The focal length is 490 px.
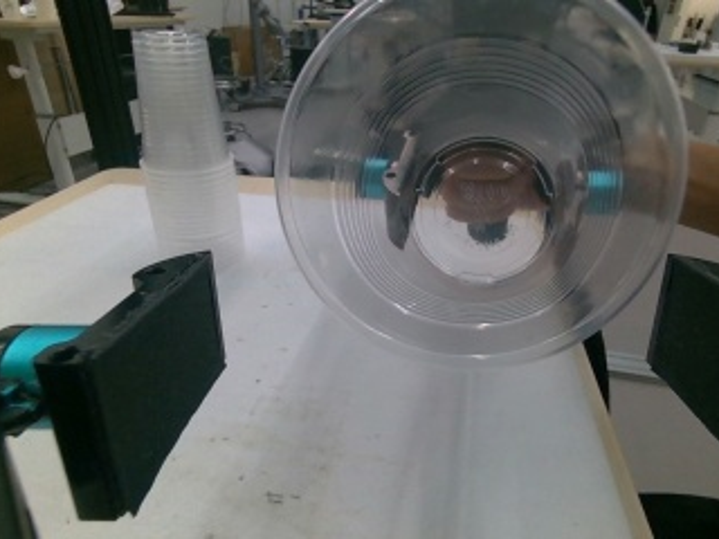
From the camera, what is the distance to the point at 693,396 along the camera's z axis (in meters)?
0.085

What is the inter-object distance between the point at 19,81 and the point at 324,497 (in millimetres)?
2718

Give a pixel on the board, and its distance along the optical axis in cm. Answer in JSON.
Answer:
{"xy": [365, 450], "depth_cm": 25.8}

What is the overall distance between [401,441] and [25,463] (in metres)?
0.187

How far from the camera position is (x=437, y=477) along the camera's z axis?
0.243 m

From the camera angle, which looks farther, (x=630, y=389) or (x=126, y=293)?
(x=630, y=389)

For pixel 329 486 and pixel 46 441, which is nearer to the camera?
pixel 329 486

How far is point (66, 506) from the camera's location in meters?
0.229

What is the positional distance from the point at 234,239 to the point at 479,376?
23.8cm

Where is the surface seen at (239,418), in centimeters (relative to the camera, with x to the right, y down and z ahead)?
(-6.7, 8.3, 27.7)

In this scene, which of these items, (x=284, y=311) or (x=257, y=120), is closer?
(x=284, y=311)

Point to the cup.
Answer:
[481, 180]

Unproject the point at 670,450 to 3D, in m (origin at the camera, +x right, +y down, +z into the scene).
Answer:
(0.668, 0.388, 0.997)

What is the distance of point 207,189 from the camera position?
387 mm

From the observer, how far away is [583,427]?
0.897 feet

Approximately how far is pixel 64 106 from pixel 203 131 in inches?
83.52

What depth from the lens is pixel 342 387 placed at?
301 mm

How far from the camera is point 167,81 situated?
352 mm

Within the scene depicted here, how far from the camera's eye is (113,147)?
51.54 inches
